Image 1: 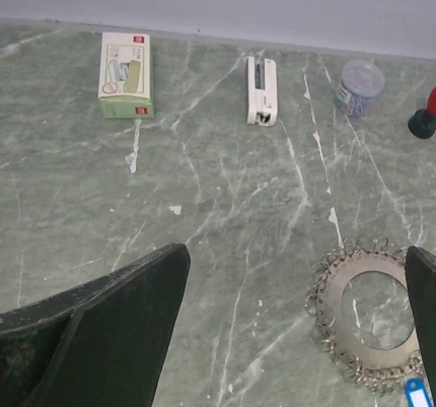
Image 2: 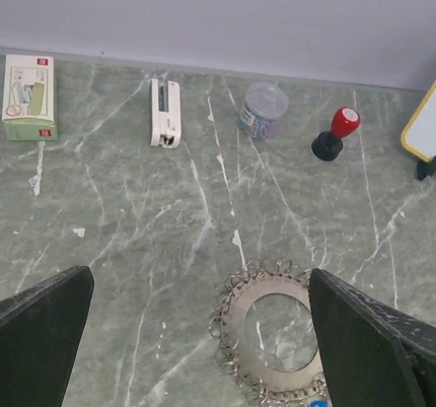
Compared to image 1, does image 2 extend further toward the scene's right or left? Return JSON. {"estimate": "right"}
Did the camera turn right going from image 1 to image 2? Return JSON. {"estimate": "yes"}
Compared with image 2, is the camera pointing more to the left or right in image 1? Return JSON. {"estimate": "left"}
